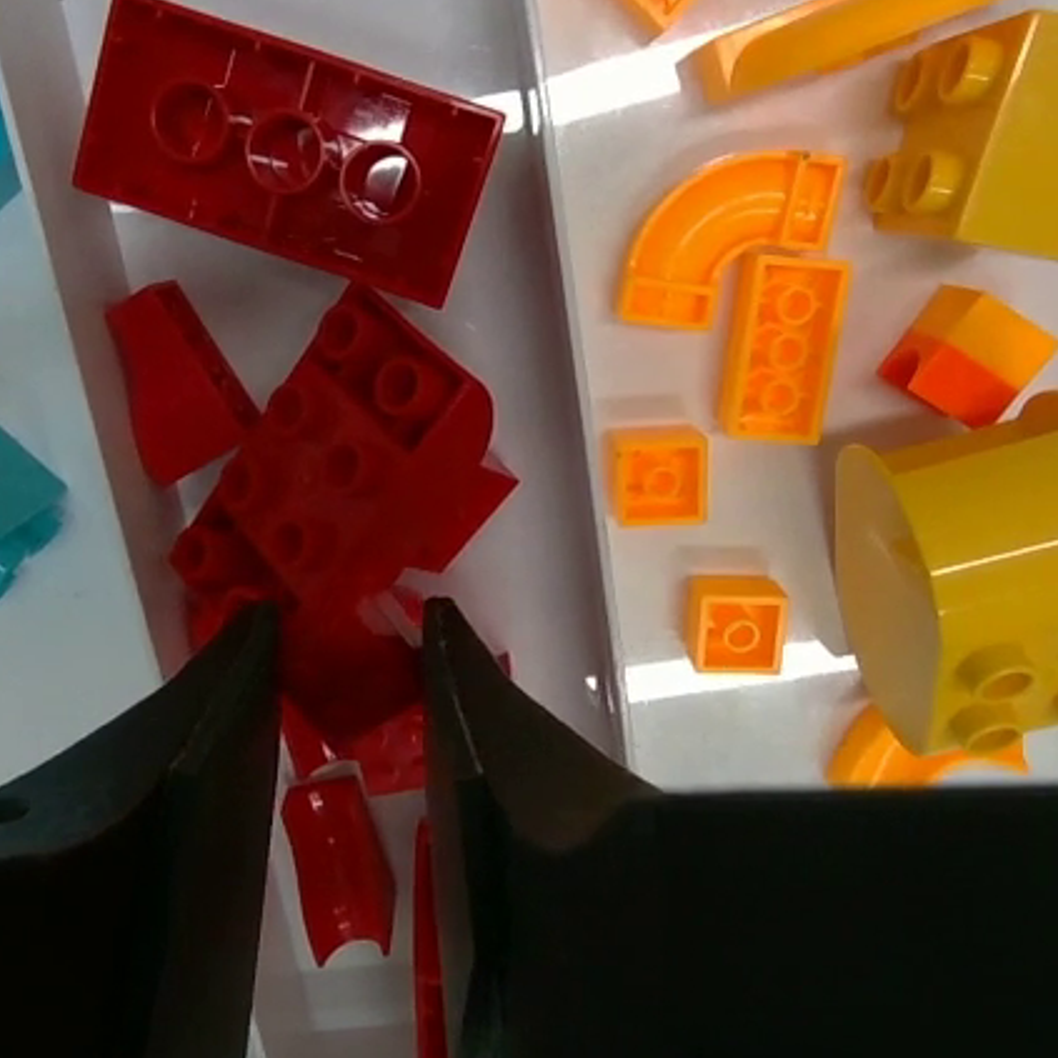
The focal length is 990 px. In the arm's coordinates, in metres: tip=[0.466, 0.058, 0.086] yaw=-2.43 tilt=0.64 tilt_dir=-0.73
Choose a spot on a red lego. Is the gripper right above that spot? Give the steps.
Red lego: at (223, 128)
Going straight down, the gripper lands at: (367, 581)
Offset right in the image ≈ -0.020 m
Offset up in the image ≈ 0.073 m
Image right, in the arm's axes = (cos(yaw), sin(yaw)) = (cos(-2.43), sin(-2.43)) = (-0.757, -0.653)
Image up, in the arm's axes = (-sin(yaw), cos(yaw)) = (0.653, -0.757)
Move = offset right × image right + offset up × image up = -0.020 × (-0.757, -0.653) + 0.073 × (0.653, -0.757) = (0.063, -0.042) m
Goal = tip + move = (0.466, 0.058) + (0.063, -0.042) = (0.529, 0.016) m
Length of the move = √(0.063² + (-0.042)²) = 0.076 m
Lined up (within 0.02 m)? 0.076 ≥ 0.02, so no
